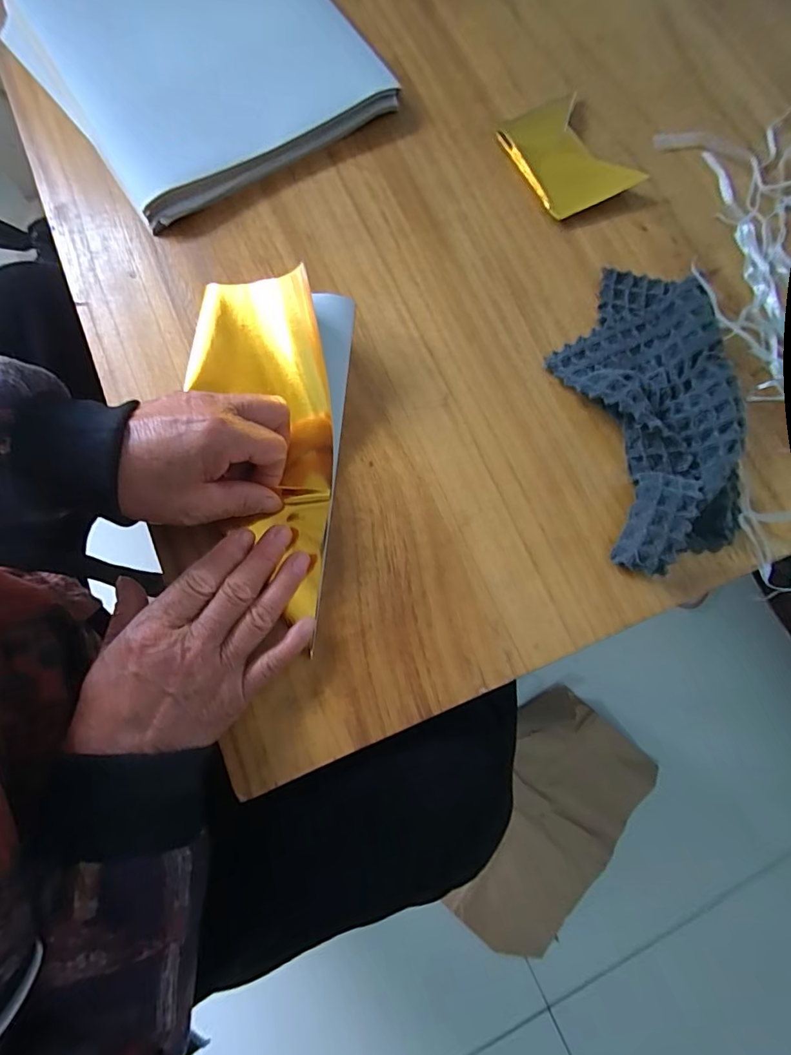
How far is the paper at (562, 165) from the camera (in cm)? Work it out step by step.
Edge pixels: (536, 107), (603, 203)
True size ≈ 9.0 cm
Size in pixels = √((603 - 536)² + (203 - 107)²) = 117 px
Focal length ≈ 470 px
Depth = focal length × true size / size in pixels = 470 × 9.0 / 117 = 36.2 cm
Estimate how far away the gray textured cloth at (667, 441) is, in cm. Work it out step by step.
Edge pixels: (608, 268), (706, 552)
True size ≈ 19.8 cm
Size in pixels = √((706 - 608)² + (552 - 268)²) = 300 px
Depth = focal length × true size / size in pixels = 470 × 19.8 / 300 = 31.0 cm
